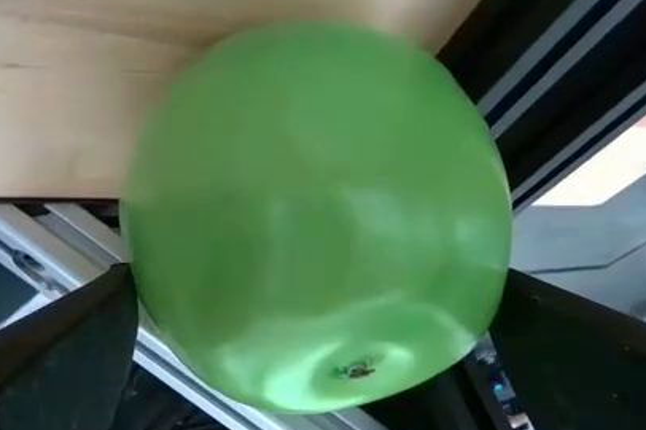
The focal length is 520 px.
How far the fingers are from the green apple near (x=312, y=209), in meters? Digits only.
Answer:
0.036
